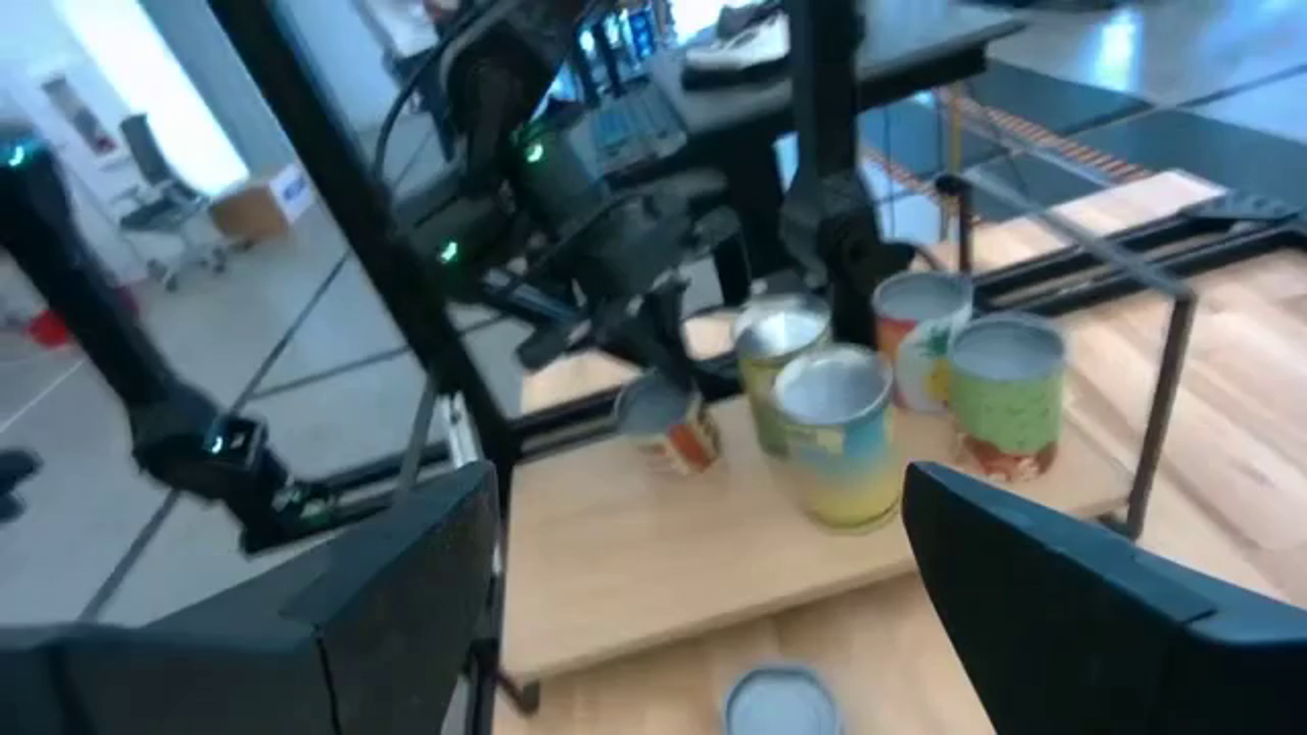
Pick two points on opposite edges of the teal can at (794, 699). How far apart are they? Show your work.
True size ≈ 5.9 cm
Endpoints: (725, 699), (834, 699)
Size in the image = 834 - 725 = 109 px
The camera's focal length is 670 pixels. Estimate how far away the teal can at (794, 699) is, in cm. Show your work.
Depth = focal length * true size / size in the image = 670 * 5.9 / 109 = 36.3 cm
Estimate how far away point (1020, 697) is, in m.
0.080
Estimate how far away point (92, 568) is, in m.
2.222
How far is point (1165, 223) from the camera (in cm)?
62.6
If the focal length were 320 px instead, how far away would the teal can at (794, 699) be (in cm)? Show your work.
Depth = focal length * true size / size in the image = 320 * 5.9 / 109 = 17.3 cm
